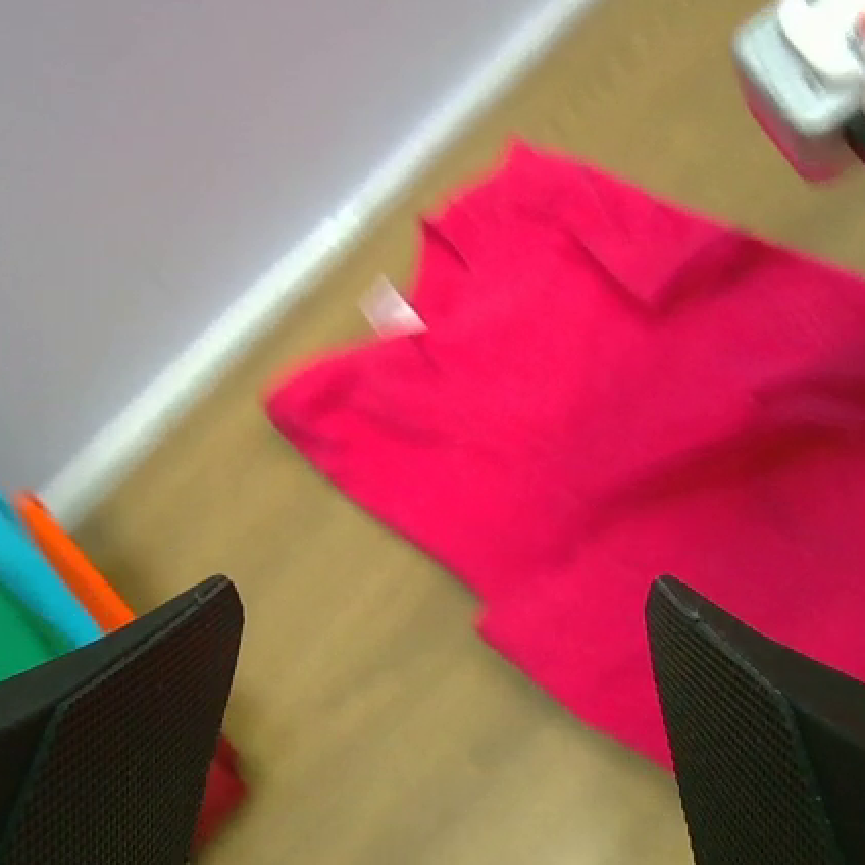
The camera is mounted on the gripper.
Q: Could you work out how far sideways the hand needs to shift to line up with the pink t-shirt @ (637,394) (m)? Answer in a sentence.
A: The side offset from the fingertips to the pink t-shirt works out to 0.089 m to the right.
Q: How far does the hand have to reach forward to get level with the pink t-shirt (m)? Answer in a sentence.
A: Looking down the gripper's axis, the fingertips are behind the pink t-shirt by 0.213 m.
